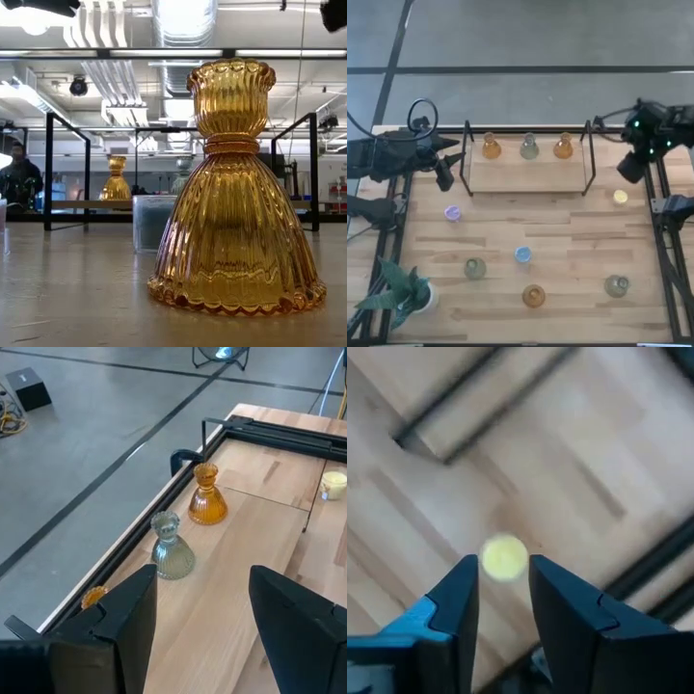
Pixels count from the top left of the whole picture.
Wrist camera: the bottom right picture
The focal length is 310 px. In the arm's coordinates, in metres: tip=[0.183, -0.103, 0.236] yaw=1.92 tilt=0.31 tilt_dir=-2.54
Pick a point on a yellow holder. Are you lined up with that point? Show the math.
Yellow holder: pixel (504, 556)
Where the gripper would land: (507, 521)
Error right in the image ~ -0.004 m
Error up in the image ~ -0.034 m
Image right, in the arm's axes = (cos(yaw), sin(yaw)) = (cos(1.92), sin(1.92)) = (-0.342, 0.940)
Image up, in the arm's axes = (-sin(yaw), cos(yaw)) = (-0.940, -0.342)
Move = error right * image right + error up * image up = -0.004 * (-0.342, 0.940) + (-0.034) * (-0.940, -0.342) = (0.033, 0.008) m
Target = tip + move = (0.183, -0.103) + (0.033, 0.008) = (0.216, -0.095) m
Distance to move = sqrt(0.033**2 + 0.008**2) = 0.034 m
Lined up (within 0.02 m)? 0.034 >= 0.02, so no
